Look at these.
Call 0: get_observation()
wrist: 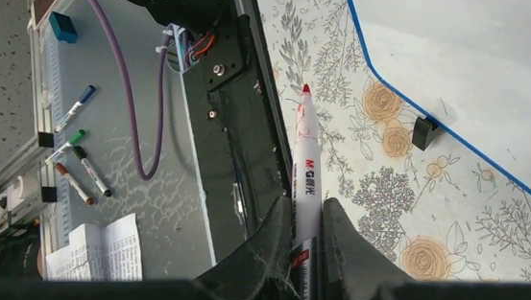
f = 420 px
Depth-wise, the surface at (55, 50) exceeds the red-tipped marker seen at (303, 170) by 72.6cm.
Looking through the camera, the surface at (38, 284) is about 3.5cm away.
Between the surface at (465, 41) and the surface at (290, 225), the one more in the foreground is the surface at (290, 225).
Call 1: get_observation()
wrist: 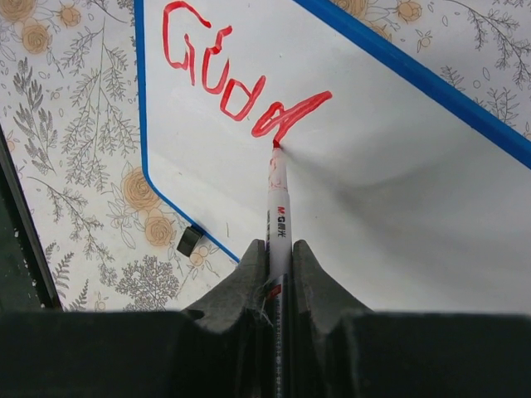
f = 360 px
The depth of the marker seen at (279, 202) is 14.5cm.
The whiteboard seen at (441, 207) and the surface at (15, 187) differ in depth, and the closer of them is the whiteboard seen at (441, 207).
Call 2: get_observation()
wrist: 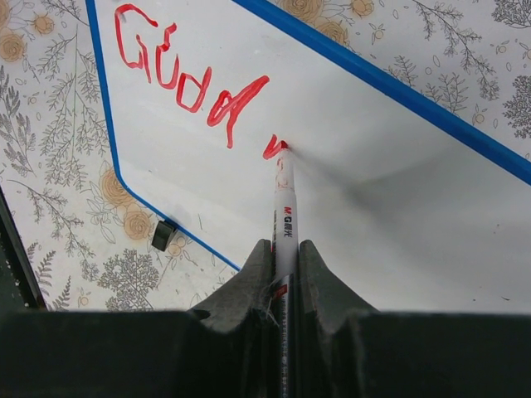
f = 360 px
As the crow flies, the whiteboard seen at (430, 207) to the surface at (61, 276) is 34.4cm.
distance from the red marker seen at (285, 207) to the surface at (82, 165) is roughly 28.1cm
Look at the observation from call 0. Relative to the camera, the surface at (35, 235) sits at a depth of 84.4cm.
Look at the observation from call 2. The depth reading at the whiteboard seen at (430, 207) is 15.8cm.
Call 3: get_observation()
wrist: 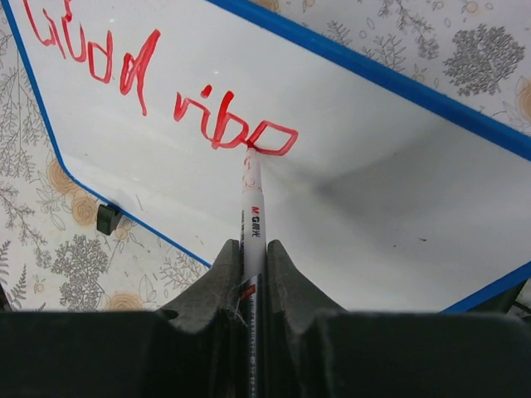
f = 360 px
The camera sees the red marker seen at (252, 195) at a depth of 14.4cm.
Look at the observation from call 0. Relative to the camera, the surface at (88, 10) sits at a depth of 78.4cm.
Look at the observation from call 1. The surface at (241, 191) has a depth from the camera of 22.8cm.
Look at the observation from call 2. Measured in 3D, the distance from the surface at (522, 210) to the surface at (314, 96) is 9.7cm.
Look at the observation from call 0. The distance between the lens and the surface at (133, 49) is 66.9cm.
